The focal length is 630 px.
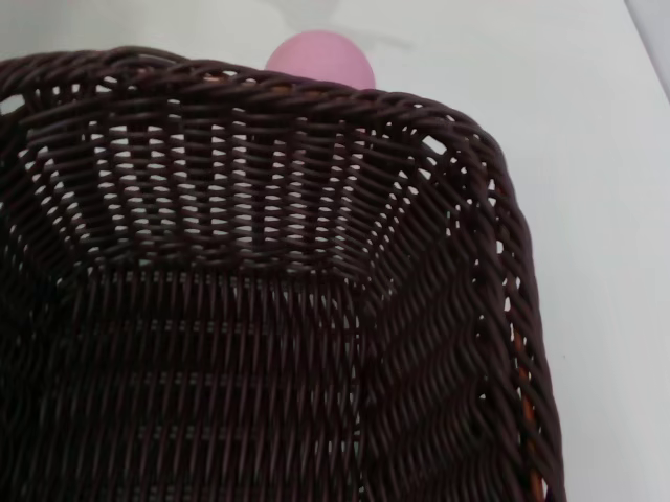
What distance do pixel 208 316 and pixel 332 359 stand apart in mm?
63

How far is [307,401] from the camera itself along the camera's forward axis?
292mm

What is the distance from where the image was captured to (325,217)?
30.0 cm

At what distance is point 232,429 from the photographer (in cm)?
27.8

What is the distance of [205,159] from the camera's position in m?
0.27

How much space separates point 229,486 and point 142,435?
0.142 ft

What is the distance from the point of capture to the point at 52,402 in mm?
271

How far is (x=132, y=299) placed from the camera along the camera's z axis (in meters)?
0.30

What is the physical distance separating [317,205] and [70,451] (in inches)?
5.79

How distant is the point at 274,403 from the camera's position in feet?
0.95

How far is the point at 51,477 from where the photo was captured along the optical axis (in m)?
0.26

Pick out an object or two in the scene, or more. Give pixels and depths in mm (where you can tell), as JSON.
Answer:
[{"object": "basket", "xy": [263, 315], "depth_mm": 311}, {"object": "peach", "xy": [319, 58]}]

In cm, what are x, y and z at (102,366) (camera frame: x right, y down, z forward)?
(-10.6, 5.1, 28.3)

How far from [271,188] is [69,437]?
5.28 inches

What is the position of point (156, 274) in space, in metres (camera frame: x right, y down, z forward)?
(-0.091, 0.011, 0.312)
